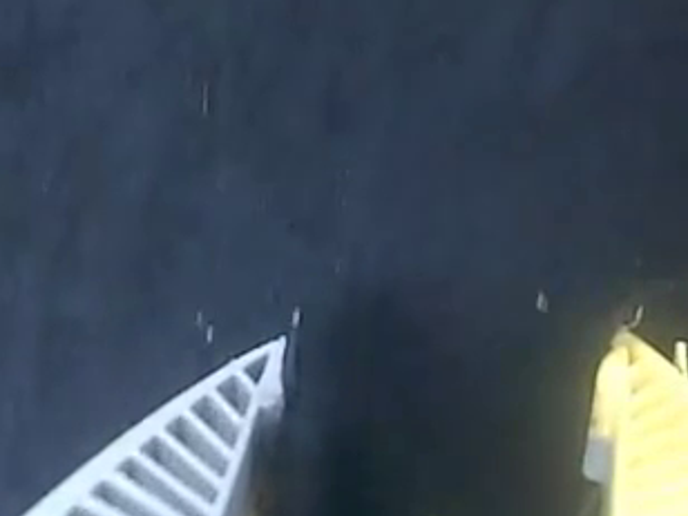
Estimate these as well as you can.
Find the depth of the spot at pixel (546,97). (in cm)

15 centimetres.

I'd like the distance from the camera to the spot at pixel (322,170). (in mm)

150 millimetres.

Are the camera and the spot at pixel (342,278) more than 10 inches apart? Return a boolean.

False

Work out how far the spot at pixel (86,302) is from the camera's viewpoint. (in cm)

15 centimetres.

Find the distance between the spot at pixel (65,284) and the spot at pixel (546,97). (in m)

0.08 metres.

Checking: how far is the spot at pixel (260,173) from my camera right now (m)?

0.15 metres.

